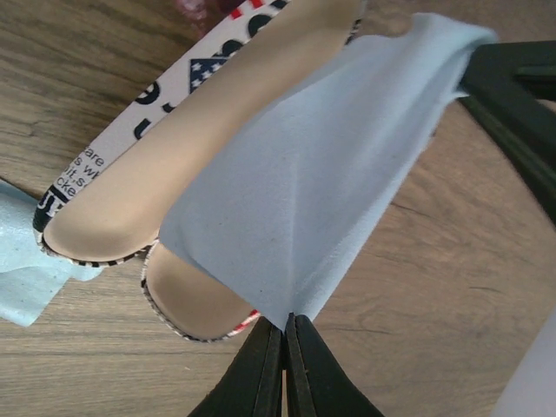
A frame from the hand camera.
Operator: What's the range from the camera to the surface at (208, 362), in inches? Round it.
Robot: 8 inches
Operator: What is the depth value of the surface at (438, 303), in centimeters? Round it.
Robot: 32 centimeters
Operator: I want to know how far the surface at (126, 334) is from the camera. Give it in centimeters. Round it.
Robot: 18 centimeters
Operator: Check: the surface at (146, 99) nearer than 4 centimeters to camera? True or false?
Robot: false
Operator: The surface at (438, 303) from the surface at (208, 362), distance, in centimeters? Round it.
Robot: 22 centimeters
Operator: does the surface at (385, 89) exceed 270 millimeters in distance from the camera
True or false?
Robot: false
